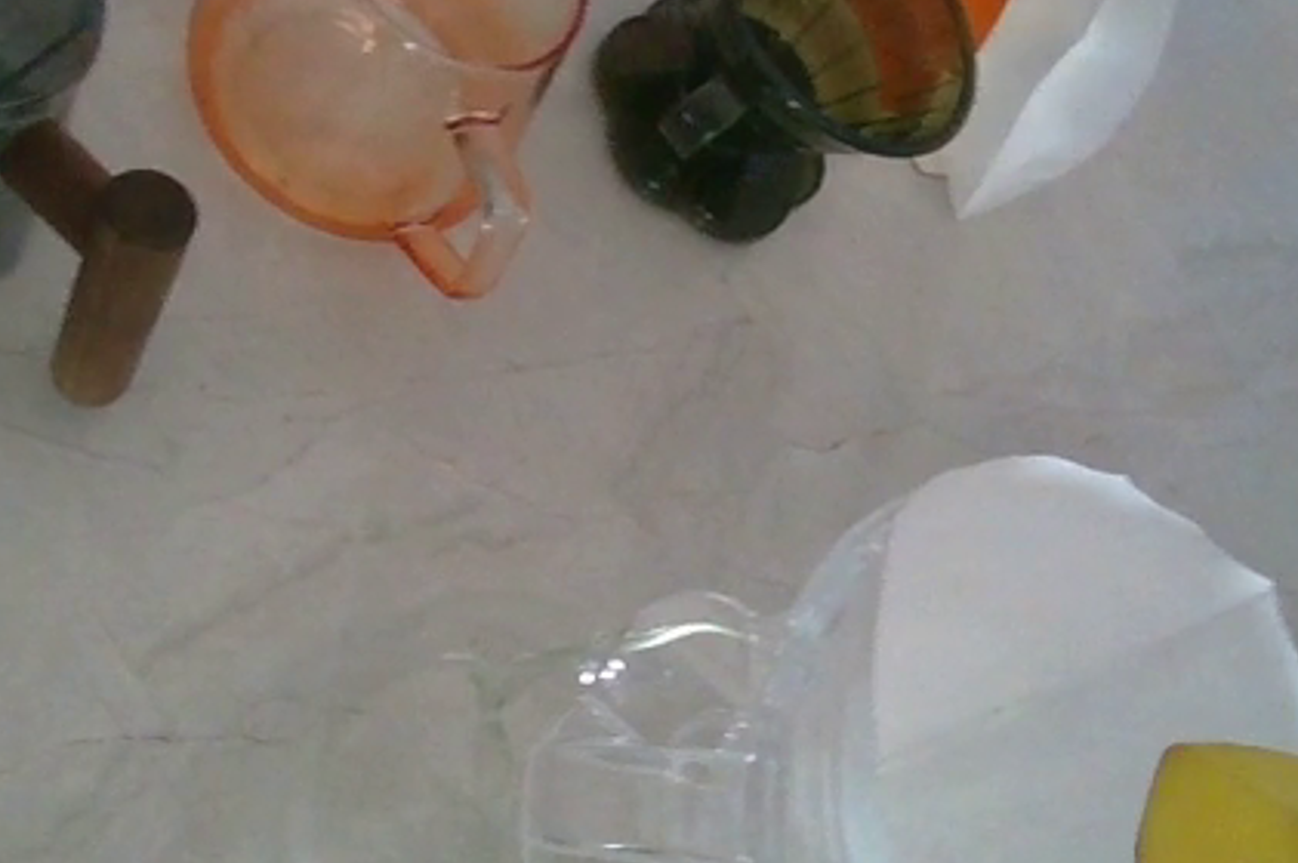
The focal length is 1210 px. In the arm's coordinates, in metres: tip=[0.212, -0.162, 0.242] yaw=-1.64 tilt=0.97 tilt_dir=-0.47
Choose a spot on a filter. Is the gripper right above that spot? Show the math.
Filter: at (1068, 676)
Spot straight below the gripper: (41, 859)
Offset right in the picture ≈ 0.105 m
Offset up in the picture ≈ 0.021 m
Picture right, in the arm's axes = (cos(yaw), sin(yaw)) = (cos(-1.64), sin(-1.64)) = (-0.069, -0.998)
Picture up, in the arm's axes = (-sin(yaw), cos(yaw)) = (0.998, -0.069)
Move = offset right * picture right + offset up * picture up = 0.105 * (-0.069, -0.998) + 0.021 * (0.998, -0.069) = (0.014, -0.106) m
New position = tip + move = (0.212, -0.162) + (0.014, -0.106) = (0.226, -0.268) m
Distance to move = sqrt(0.014^2 + (-0.106)^2) = 0.107 m
Lined up (within 0.02 m)? 0.107 >= 0.02, so no
